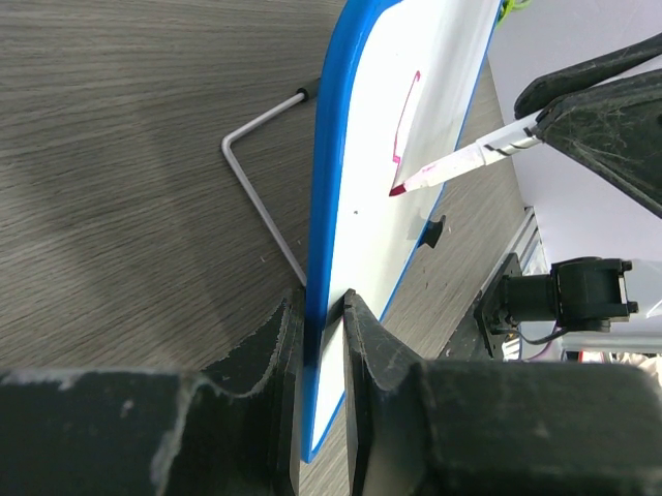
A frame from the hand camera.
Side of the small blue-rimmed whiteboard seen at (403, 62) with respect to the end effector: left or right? right
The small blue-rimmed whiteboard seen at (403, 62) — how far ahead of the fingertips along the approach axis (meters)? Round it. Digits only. 0.03
